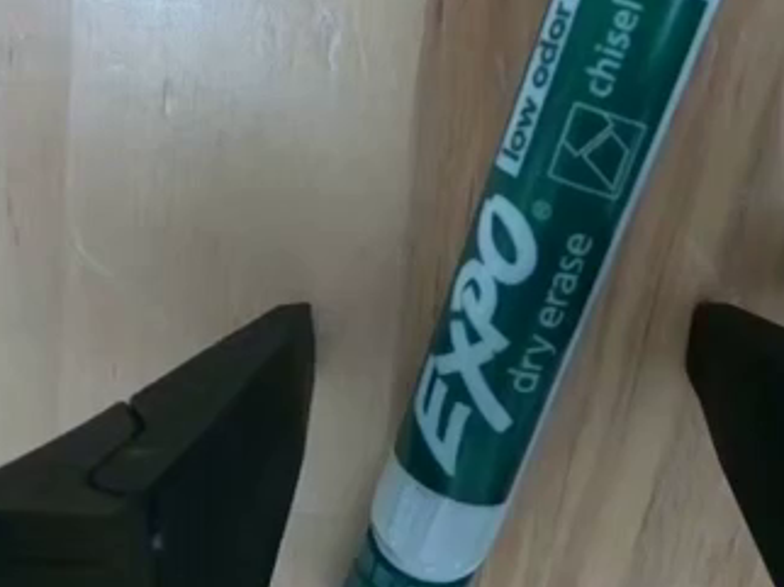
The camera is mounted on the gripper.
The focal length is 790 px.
What is the two-direction offset between the gripper axis and the green marker seen at (x=558, y=198)?
Answer: right 0.2 cm, up 2.7 cm
